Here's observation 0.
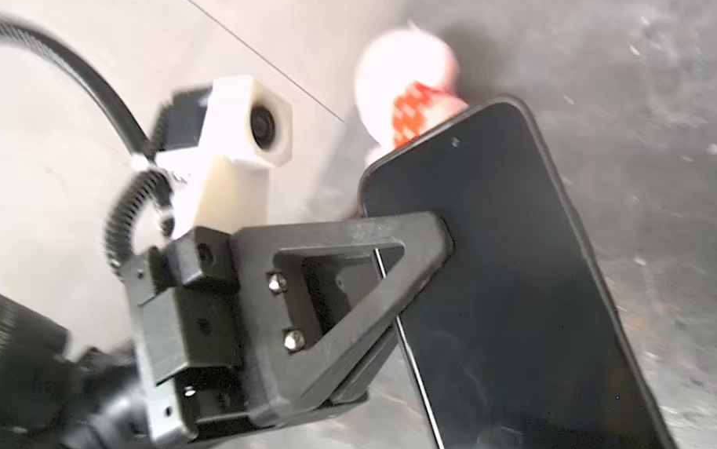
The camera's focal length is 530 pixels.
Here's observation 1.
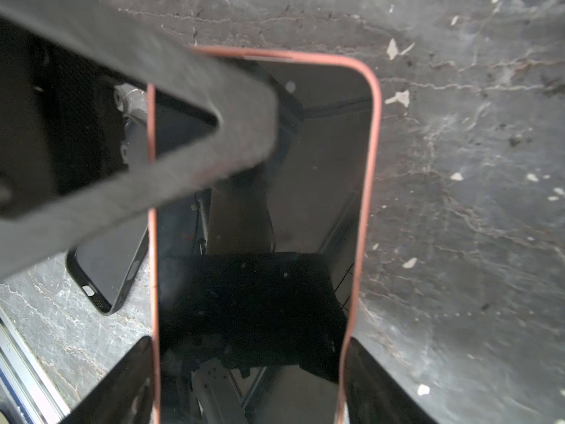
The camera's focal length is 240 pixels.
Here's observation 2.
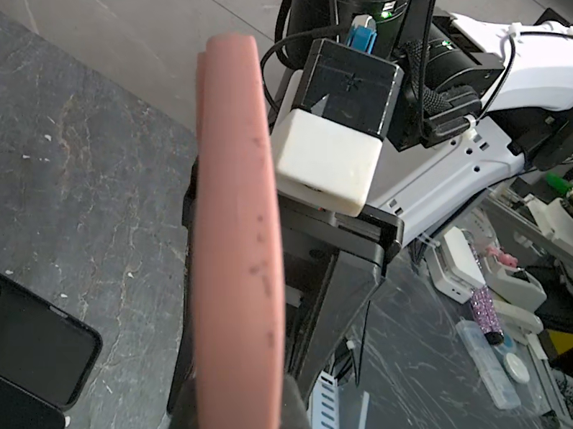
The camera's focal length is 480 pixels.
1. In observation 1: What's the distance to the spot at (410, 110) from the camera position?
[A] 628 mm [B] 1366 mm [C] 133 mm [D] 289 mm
C
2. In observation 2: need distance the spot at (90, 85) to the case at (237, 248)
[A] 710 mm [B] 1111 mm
A
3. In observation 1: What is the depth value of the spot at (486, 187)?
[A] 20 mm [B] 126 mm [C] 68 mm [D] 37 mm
B
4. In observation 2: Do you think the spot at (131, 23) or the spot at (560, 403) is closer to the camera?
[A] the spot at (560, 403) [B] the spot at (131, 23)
B
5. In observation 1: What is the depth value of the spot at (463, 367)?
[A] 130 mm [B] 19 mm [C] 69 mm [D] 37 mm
A
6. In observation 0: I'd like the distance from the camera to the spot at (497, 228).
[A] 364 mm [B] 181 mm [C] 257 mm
B
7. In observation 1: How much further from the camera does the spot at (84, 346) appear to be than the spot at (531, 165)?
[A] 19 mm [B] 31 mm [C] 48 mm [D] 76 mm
D
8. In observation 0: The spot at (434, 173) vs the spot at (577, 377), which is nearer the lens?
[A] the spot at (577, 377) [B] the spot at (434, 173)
A
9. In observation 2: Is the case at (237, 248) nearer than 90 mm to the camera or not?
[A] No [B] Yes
B
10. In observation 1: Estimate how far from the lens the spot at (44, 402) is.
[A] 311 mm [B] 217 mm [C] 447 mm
B
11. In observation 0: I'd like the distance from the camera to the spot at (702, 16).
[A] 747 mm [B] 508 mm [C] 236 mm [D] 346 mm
D
